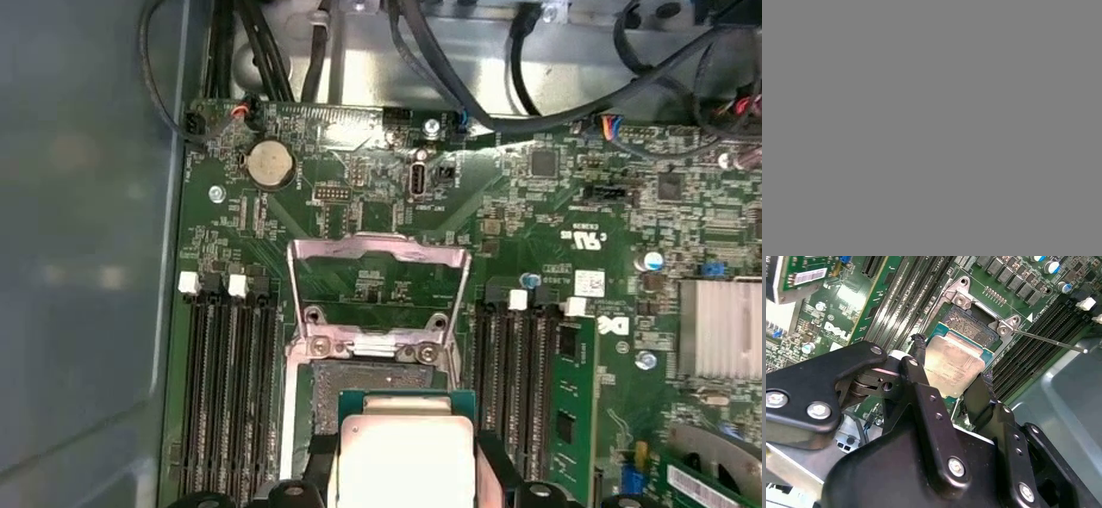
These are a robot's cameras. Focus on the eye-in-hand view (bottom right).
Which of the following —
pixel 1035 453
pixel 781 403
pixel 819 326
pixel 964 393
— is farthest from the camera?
pixel 819 326

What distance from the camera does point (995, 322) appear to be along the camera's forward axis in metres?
0.18

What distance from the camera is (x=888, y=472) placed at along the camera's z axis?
5.7 centimetres

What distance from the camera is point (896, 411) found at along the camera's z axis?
97 mm

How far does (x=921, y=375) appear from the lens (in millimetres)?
104

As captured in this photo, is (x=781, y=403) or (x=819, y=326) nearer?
(x=781, y=403)

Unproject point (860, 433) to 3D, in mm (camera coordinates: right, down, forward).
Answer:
(-80, 57, 228)

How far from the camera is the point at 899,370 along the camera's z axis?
0.351 ft

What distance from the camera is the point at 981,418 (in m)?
0.13

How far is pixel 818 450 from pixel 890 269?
13.1 cm

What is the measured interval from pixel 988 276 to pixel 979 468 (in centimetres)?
14.6

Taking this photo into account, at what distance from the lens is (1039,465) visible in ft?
0.32

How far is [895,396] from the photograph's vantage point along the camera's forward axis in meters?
0.11

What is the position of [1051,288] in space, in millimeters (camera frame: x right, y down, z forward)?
(95, -75, 166)

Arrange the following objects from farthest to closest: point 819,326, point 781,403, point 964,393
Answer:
point 819,326 > point 964,393 > point 781,403

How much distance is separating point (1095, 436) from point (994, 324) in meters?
0.11

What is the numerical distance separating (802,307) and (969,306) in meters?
0.14

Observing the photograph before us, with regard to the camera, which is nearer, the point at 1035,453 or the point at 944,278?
the point at 1035,453

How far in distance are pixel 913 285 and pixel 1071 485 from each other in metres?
0.16

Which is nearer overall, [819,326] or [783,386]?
[783,386]

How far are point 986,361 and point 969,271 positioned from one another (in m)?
0.07

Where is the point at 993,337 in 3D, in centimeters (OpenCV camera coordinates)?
(5.5, -3.9, 18.6)

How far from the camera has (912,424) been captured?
0.08 meters
